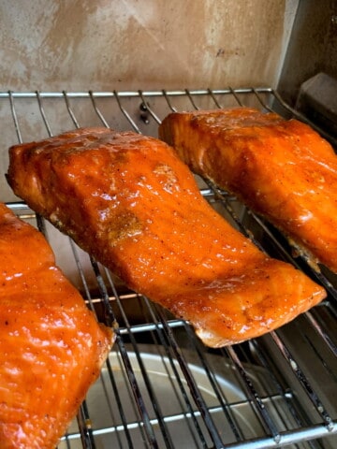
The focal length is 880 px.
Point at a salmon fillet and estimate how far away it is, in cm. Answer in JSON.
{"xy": [159, 232], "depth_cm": 34.1}
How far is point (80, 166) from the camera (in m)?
0.349
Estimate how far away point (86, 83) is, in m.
0.434
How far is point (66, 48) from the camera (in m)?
0.419
